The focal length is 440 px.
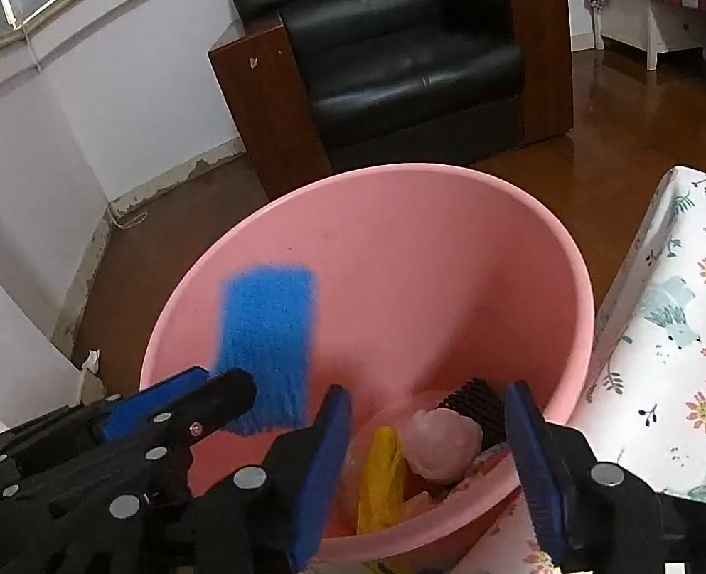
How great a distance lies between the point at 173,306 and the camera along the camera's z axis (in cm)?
24.1

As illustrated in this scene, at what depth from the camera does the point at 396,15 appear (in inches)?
47.42

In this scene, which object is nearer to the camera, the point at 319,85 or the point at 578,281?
the point at 578,281

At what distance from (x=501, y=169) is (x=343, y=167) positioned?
1.440ft

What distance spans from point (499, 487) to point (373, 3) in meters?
1.436

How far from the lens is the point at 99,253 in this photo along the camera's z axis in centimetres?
154.8

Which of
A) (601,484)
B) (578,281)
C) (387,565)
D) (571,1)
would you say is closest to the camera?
(601,484)

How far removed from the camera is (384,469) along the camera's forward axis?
0.317 m

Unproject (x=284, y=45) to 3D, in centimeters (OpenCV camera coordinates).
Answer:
(-16.9, -52.3, 85.3)

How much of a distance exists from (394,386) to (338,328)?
0.090 meters

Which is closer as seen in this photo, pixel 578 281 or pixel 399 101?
pixel 578 281

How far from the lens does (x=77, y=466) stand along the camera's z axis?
9.7 centimetres

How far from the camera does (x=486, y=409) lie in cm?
32.1

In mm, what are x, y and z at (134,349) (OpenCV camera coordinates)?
(-608, 167, 1089)

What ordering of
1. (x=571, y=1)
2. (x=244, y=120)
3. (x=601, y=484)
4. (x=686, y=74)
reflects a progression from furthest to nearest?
(x=571, y=1)
(x=686, y=74)
(x=244, y=120)
(x=601, y=484)

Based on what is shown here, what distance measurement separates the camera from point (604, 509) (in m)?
0.062

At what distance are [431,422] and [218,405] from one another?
7.31 inches

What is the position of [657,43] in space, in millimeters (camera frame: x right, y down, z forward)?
(1240, -1059, 1311)

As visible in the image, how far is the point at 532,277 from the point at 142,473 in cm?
19.5

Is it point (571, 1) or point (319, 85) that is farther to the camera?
point (571, 1)

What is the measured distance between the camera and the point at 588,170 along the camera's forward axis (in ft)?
3.376

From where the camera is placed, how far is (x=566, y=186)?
1009mm

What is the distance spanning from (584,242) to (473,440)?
0.746m
